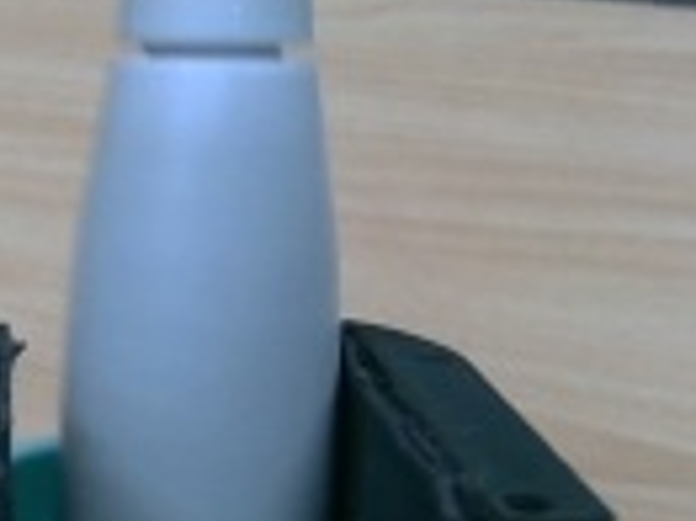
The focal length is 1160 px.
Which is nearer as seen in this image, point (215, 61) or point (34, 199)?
point (215, 61)

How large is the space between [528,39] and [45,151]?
5.92 inches

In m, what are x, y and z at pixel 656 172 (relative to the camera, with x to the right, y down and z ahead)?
(0.076, -0.022, 0.324)

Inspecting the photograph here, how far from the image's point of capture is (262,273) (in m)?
0.09

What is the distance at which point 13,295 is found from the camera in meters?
0.27

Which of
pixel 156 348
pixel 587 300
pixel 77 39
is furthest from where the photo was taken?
pixel 77 39

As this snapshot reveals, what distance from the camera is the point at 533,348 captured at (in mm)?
272

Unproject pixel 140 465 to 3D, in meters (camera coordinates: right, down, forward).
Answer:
(-0.016, 0.016, 0.089)

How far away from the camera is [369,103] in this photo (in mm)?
343

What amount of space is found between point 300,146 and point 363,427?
2.3 cm

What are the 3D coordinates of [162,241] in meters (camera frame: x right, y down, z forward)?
(-0.014, -0.002, 0.089)

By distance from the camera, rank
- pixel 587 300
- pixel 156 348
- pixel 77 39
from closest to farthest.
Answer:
pixel 156 348, pixel 587 300, pixel 77 39

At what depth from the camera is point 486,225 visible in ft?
1.00

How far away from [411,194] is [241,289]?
0.736ft

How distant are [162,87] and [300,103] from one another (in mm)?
11

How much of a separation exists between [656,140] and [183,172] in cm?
26.3

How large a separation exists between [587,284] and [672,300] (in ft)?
0.06

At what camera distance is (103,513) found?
0.295ft

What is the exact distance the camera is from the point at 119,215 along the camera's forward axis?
0.296 feet

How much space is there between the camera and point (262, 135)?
0.299ft

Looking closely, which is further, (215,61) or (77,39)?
(77,39)

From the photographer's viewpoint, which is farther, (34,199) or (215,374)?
(34,199)

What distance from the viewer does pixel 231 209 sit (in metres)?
0.09
